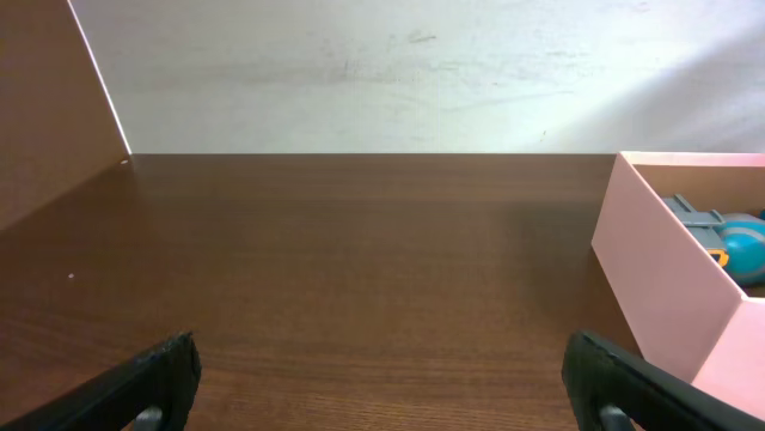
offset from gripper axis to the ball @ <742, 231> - right by 28.8cm and down by 7.4cm
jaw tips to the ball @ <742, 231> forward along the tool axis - 20.2cm
